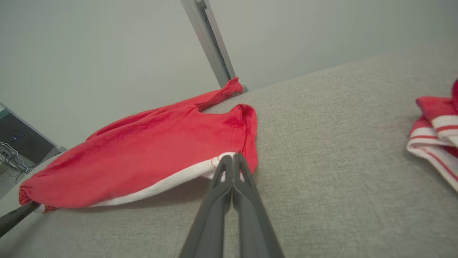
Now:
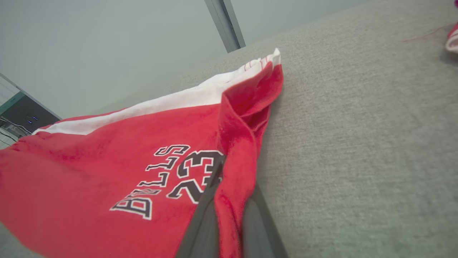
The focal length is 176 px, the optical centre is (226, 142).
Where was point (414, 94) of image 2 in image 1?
[379, 191]
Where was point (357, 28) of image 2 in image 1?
[335, 102]
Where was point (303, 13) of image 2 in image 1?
[290, 54]
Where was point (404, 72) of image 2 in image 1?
[372, 164]
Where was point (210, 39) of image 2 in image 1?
[204, 73]
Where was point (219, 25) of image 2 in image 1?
[213, 62]
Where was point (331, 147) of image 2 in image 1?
[308, 241]
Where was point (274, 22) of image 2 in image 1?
[264, 60]
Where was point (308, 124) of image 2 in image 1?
[289, 210]
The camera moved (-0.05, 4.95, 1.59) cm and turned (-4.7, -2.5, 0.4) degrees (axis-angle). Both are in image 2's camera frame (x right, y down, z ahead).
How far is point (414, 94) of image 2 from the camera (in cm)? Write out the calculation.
Same point in image 1: (379, 191)
Lens distortion: too large to triangulate
Depth ≈ 9.3 cm
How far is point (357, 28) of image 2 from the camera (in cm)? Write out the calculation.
Same point in image 1: (335, 102)
Lens distortion: too large to triangulate
Depth ≈ 16.0 cm
